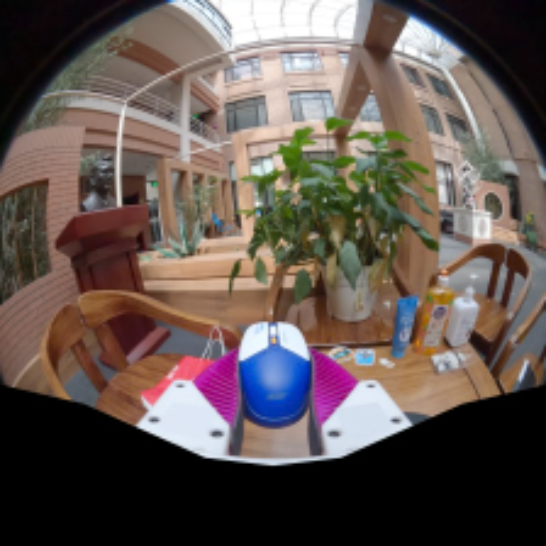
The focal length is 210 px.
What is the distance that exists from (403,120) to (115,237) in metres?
2.21

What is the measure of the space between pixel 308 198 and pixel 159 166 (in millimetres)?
5591

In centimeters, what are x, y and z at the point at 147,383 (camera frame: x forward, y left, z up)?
(62.0, 47.9, -42.5)

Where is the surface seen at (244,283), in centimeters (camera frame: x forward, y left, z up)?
(173.2, 23.1, -9.5)

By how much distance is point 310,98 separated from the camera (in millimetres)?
5524

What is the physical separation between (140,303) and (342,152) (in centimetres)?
463.5

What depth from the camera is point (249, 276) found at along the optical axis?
2.03 m

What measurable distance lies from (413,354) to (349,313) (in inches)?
18.21

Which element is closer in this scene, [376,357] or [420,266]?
[376,357]

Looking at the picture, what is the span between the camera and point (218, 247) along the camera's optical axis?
3.17m

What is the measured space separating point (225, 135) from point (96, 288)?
8.06 m

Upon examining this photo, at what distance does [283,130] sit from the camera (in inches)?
151.56

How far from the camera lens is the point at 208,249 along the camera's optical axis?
123.91 inches

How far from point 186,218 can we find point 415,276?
18.002ft

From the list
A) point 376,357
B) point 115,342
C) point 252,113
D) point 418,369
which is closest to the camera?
point 418,369

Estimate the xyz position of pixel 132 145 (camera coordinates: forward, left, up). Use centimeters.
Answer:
(382.1, 365.2, 330.8)

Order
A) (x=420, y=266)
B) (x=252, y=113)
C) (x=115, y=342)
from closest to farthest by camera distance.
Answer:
(x=115, y=342) → (x=420, y=266) → (x=252, y=113)

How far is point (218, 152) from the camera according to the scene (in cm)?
732.1

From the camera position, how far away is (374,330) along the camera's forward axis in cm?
81.1

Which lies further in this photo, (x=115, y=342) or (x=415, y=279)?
(x=415, y=279)

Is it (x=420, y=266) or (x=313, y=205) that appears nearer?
(x=313, y=205)

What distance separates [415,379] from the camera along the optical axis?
0.35 metres

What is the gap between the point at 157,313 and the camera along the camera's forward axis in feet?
2.48
